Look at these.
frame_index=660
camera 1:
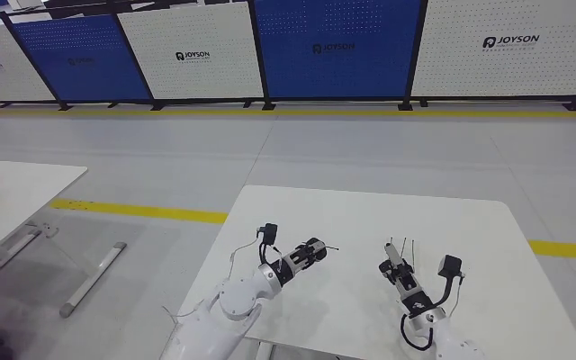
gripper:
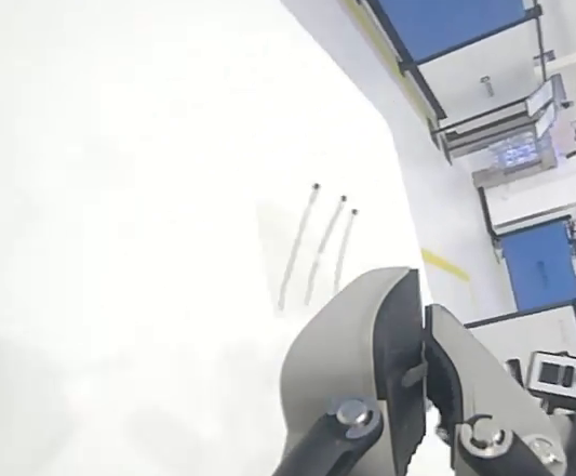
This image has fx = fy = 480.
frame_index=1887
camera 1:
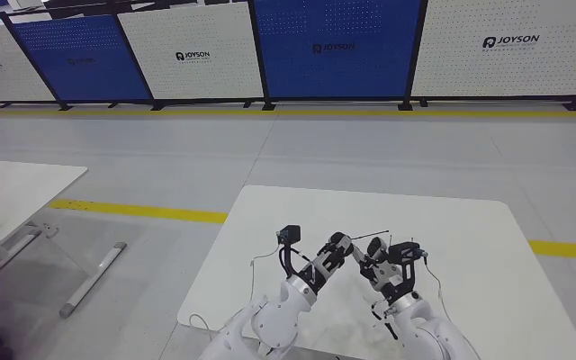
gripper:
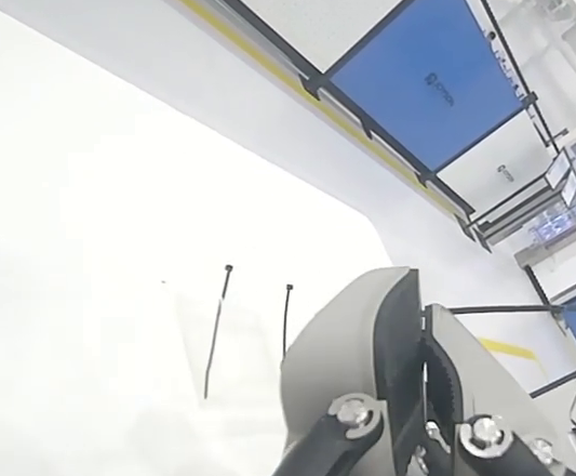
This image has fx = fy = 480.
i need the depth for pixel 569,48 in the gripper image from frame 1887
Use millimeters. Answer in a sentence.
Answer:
It's 3706mm away.
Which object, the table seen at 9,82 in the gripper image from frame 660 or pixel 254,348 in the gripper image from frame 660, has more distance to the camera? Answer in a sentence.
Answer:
Pixel 254,348 in the gripper image from frame 660 is deeper.
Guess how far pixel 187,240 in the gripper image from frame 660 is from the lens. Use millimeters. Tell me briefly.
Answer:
Maybe 298mm.
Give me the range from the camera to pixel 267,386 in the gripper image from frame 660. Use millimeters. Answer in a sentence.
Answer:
I'd estimate 324mm.
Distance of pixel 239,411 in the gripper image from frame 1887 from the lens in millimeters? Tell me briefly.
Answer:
About 365mm.
